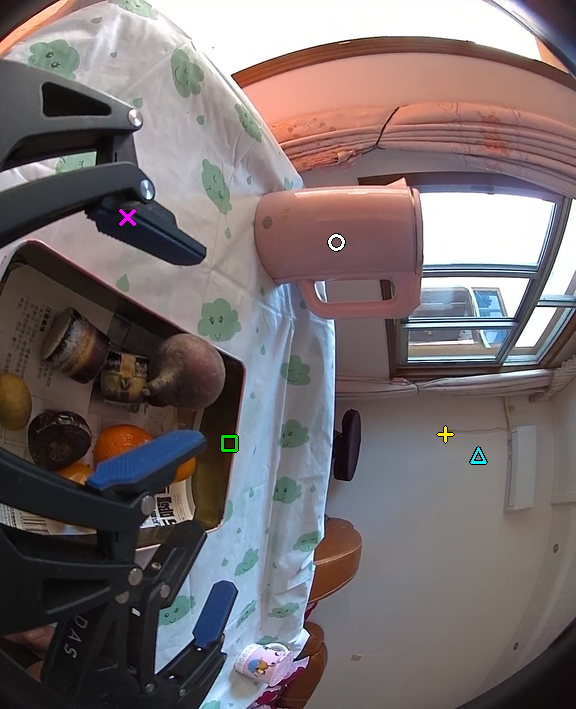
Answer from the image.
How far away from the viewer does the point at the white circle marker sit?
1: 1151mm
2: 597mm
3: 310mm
3
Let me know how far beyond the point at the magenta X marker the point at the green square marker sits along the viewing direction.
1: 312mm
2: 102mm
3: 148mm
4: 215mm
3
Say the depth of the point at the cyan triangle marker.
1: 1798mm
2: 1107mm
1
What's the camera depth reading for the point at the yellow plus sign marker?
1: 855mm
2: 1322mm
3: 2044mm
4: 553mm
3
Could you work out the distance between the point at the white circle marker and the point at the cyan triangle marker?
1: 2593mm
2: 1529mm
1
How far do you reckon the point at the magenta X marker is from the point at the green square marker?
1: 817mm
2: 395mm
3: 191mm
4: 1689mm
3
